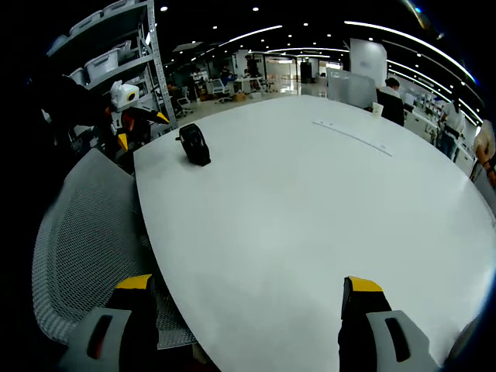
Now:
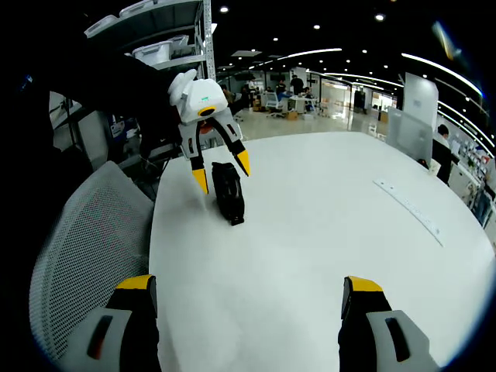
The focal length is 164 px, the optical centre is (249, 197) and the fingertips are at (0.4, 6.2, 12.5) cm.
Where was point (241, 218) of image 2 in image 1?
[208, 159]
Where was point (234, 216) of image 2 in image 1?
[202, 159]
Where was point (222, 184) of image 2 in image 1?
[189, 134]
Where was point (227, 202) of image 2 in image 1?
[195, 150]
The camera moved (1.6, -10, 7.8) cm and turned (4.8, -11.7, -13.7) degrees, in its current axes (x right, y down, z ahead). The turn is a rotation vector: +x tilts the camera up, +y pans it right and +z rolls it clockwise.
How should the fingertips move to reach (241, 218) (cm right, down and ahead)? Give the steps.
Same point in image 1: (208, 159)
Lens distortion: small
Corrected for the turn = (208, 159) rotated by (-4.8, 11.7, 13.7) degrees = (250, 170)
Disparity in y = 170 - 218 = -48 px
Pixels from centre = 170 - 197 = -27 px
Depth = (focal length * move down - pixels from centre * move ahead) / disparity = (164 * (-10) - (-27) * 7.8) / (-48) = (-1640 - (-210.6)) / (-48) = -1429.4 / (-48) = 29.8 cm
Right of the camera = (x - centre x) * depth / focal length = (241 - 249) * 29.8 / 164 = -1.5 cm
Down from the camera = (y - centre y) * depth / focal length = (218 - 197) * 29.8 / 164 = 3.8 cm
Offset = (right, down, depth) - fingertips = (-1.5, 3.8, 29.8) - (0.4, 6.2, 12.5) = (-1.9, -2.4, 17.3) cm
Between the fingers? no
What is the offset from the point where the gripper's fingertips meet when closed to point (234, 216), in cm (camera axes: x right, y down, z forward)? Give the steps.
Same point in image 1: (202, 159)
Lens distortion: small
Corrected for the turn = (202, 159) rotated by (-4.8, 11.7, 13.7) degrees = (245, 168)
Disparity in y = 168 - 216 = -48 px
Pixels from centre = 168 - 197 = -29 px
Depth = (focal length * move down - pixels from centre * move ahead) / disparity = (164 * (-10) - (-29) * 7.8) / (-48) = (-1640 - (-226.2)) / (-48) = -1413.8 / (-48) = 29.5 cm
Right of the camera = (x - centre x) * depth / focal length = (234 - 249) * 29.5 / 164 = -2.7 cm
Down from the camera = (y - centre y) * depth / focal length = (216 - 197) * 29.5 / 164 = 3.4 cm
Offset = (right, down, depth) - fingertips = (-2.7, 3.4, 29.5) - (0.4, 6.2, 12.5) = (-3.1, -2.8, 17.0) cm
Between the fingers? no
